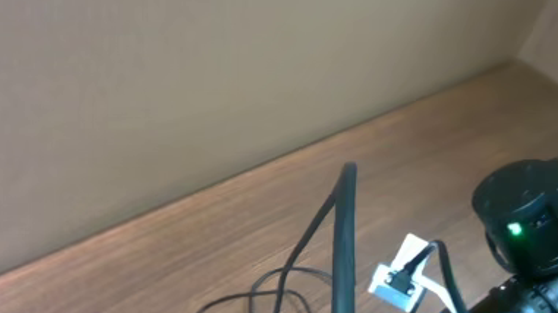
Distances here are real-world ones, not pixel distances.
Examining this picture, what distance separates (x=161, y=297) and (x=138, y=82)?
23.5 centimetres

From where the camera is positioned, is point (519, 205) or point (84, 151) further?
point (84, 151)

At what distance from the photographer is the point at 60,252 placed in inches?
22.72

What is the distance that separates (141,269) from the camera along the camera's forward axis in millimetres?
567

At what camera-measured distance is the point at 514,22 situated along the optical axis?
92.5 cm

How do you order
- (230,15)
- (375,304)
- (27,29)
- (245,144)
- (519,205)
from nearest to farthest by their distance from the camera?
(519,205) → (27,29) → (230,15) → (375,304) → (245,144)

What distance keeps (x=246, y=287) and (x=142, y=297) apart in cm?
11.3

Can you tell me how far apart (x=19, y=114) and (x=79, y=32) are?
0.093 meters

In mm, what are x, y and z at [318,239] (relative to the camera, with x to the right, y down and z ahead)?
(53, 109, 619)

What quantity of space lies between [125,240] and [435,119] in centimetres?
55.0

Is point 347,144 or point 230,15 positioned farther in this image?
point 347,144

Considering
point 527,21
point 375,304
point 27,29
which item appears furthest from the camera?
point 527,21

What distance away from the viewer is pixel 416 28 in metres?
0.736

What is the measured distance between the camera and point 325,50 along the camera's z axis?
2.108 feet

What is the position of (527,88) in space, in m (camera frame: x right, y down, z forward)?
(0.528, -0.146, 0.951)

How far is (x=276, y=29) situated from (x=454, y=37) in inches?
16.03

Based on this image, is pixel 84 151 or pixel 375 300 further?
pixel 375 300

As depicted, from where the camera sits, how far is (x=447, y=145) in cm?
78.6

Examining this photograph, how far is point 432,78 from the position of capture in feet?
2.833

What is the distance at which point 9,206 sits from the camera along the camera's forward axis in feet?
1.689

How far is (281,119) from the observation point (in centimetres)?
68.3

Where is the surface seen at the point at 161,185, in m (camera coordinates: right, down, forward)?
(-0.144, 0.037, 0.620)

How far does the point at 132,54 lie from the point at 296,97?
249 millimetres
